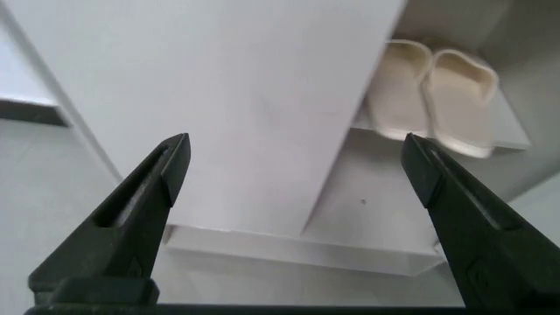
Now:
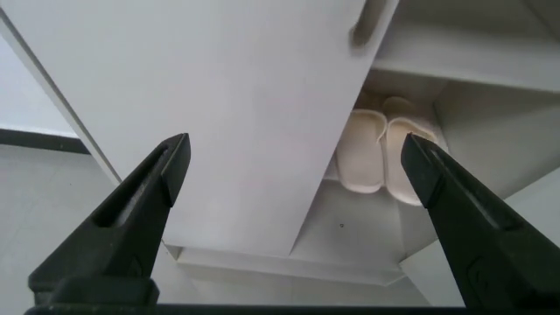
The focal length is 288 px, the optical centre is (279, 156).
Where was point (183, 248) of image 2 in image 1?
[175, 228]
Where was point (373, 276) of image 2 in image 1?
[397, 265]
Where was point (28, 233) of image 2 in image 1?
out of view
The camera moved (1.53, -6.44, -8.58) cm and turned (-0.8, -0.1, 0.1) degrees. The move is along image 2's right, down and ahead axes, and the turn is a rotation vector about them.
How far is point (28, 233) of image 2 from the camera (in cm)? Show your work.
Same point in image 1: out of view, so can't triangulate
Depth by eye ≈ 61.8 cm
